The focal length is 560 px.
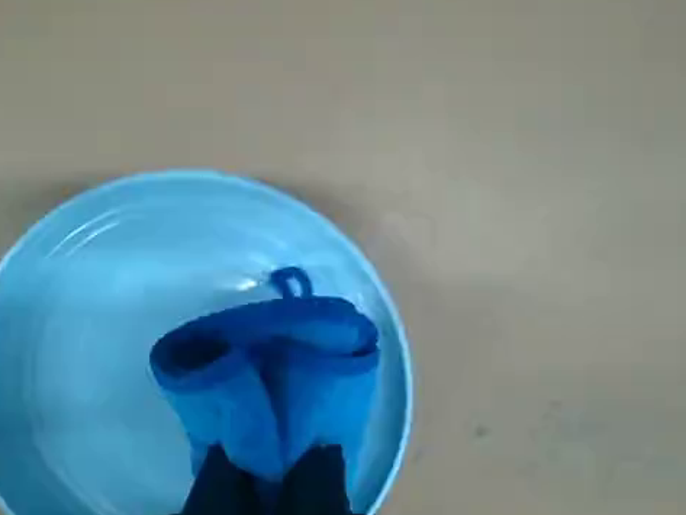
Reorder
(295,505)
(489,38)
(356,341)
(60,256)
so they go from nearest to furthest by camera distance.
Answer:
1. (295,505)
2. (356,341)
3. (60,256)
4. (489,38)

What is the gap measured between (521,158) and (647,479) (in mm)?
175

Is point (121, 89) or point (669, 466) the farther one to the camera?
point (669, 466)

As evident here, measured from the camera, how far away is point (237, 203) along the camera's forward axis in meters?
0.245

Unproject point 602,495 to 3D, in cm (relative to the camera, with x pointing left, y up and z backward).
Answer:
(-13.2, -12.1, -28.3)

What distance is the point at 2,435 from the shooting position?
0.239 meters

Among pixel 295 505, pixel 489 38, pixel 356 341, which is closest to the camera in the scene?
pixel 295 505

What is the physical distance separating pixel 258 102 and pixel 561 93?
14.0 centimetres

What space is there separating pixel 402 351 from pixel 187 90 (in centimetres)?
15.2

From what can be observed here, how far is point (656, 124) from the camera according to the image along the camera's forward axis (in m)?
0.274

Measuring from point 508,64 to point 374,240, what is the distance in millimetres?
100

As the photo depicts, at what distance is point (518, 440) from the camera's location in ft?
0.914

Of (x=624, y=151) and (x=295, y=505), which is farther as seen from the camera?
(x=624, y=151)

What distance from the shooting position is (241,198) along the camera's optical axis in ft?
0.797

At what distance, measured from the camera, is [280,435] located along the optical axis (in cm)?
13.1

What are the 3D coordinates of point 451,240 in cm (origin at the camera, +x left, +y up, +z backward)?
(-5.1, 0.8, -27.0)

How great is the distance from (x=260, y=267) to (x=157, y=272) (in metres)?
0.047

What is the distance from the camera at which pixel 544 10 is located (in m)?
0.267

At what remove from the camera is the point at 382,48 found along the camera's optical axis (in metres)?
0.262

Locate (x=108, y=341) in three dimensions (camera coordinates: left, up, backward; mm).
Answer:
(109, -39, -251)

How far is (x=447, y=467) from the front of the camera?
276 mm

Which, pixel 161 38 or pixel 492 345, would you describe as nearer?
pixel 161 38

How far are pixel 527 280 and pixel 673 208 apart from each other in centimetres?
7.7
